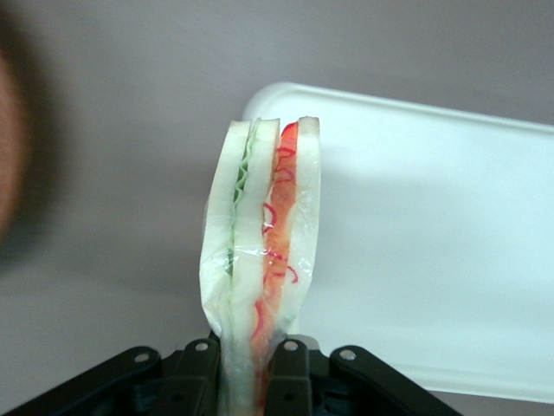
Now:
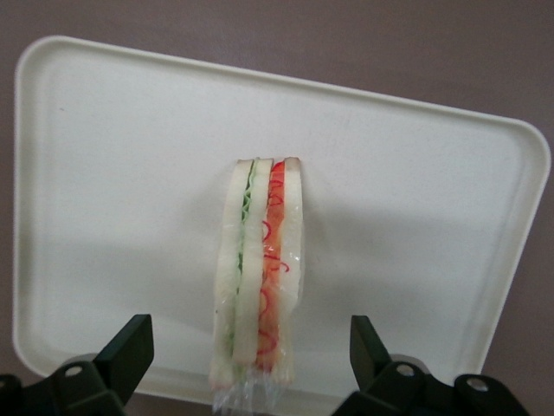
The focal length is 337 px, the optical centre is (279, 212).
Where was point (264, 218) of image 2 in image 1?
moved
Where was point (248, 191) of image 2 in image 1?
moved
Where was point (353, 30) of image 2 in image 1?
[542, 71]
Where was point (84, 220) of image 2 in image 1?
hidden
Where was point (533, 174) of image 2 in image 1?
out of view
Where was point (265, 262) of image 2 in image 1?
moved
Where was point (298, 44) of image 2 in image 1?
[491, 84]
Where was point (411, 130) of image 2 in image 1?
out of view
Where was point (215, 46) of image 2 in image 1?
[419, 87]
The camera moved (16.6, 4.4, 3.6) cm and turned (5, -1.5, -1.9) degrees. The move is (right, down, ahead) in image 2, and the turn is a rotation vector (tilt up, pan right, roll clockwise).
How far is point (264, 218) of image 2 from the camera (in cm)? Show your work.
Same point in image 1: it moved, so can't triangulate
Depth by eye ≈ 20.1 cm
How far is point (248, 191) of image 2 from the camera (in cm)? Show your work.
Same point in image 1: it moved, so can't triangulate
Depth by eye ≈ 21.4 cm
